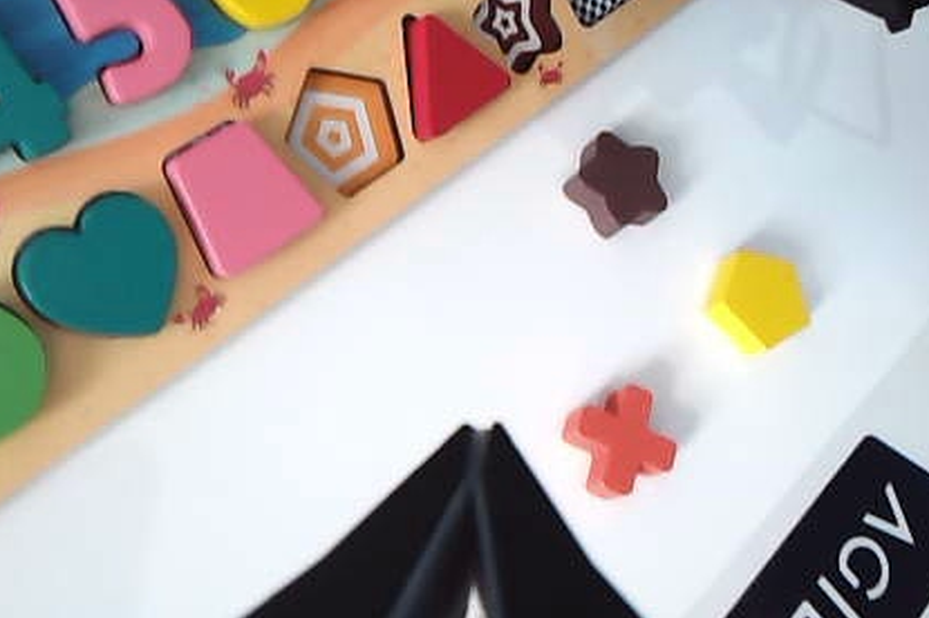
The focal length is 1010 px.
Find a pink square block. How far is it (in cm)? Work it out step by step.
Pixel: (242, 200)
Edges: (206, 134), (274, 252)
Span in the image = sqrt((274 - 206)^2 + (252 - 134)^2) = 136 px
True span: about 3.7 cm
Distance from the camera = focal length * true span / span in the image = 1010 * 3.7 / 136 = 27.5 cm
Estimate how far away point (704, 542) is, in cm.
34.8
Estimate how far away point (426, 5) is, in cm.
33.3
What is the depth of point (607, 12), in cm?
38.0
